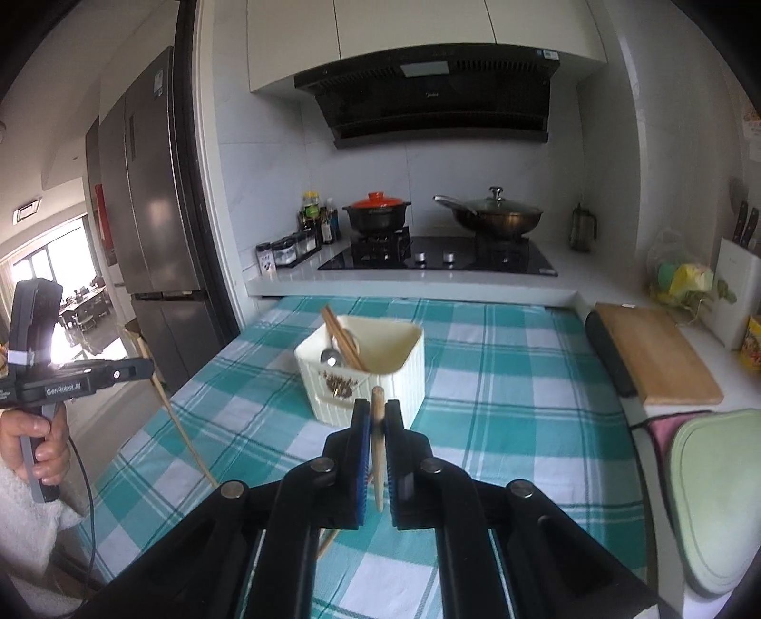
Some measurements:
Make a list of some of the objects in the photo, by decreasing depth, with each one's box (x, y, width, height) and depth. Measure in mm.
black gas stove: [319, 227, 238, 49]; 995 mm
black pot with red lid: [343, 192, 68, 44]; 953 mm
white plastic basket: [295, 316, 130, 112]; 467 mm
metal spoon: [320, 348, 24, 19]; 458 mm

